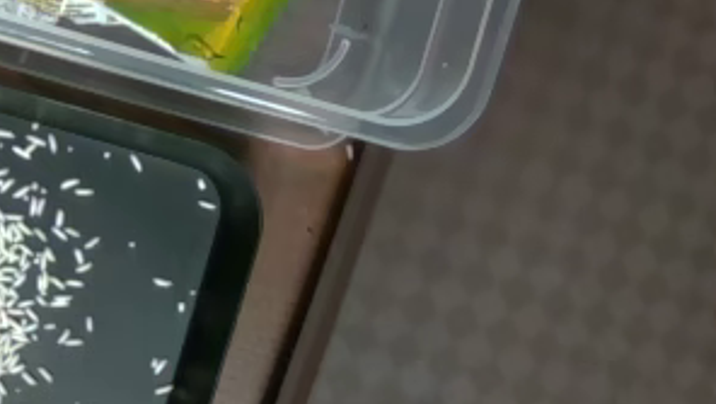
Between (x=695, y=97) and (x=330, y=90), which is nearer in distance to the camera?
(x=330, y=90)

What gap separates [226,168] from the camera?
0.285m

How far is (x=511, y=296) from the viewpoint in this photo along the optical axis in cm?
31.7

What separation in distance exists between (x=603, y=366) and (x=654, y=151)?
8.8 cm

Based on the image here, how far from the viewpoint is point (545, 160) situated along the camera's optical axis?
316mm

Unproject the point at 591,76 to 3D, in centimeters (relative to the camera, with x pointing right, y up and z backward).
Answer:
(8.9, 4.9, -31.8)

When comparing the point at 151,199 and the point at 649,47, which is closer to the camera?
the point at 151,199

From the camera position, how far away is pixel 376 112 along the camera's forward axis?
0.198 metres

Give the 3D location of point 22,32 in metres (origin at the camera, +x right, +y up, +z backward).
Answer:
(-0.100, 0.050, -0.222)

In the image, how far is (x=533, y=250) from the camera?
318 millimetres

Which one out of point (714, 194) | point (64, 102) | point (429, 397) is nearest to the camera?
point (64, 102)

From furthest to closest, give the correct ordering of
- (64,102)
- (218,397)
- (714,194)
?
(714,194)
(218,397)
(64,102)

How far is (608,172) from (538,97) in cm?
4.2

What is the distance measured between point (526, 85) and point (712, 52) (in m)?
0.080

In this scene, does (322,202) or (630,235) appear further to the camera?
(630,235)

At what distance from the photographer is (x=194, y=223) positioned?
0.284 meters

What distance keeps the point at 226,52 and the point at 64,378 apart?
0.432 feet

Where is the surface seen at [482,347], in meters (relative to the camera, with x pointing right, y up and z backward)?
(0.047, -0.056, -0.315)

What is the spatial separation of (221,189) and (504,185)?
0.358ft

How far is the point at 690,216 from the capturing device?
13.11 inches

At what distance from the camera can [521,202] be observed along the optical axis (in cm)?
31.5

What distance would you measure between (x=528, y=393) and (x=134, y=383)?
153 millimetres

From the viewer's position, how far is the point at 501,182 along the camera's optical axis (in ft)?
1.025
